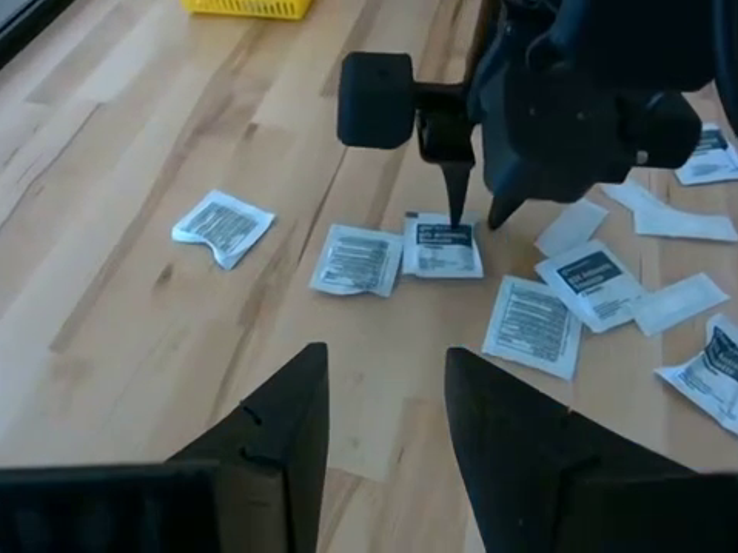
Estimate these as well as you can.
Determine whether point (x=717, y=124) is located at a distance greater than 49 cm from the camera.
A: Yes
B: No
B
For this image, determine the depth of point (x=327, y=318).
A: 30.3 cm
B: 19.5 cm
A
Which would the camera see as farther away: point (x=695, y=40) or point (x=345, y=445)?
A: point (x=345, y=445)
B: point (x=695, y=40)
A
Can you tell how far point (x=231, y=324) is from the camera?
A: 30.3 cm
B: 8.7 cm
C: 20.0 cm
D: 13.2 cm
A
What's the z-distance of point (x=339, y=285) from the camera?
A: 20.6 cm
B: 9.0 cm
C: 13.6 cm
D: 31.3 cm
D
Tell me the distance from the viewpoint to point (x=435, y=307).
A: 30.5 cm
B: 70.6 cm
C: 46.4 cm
A
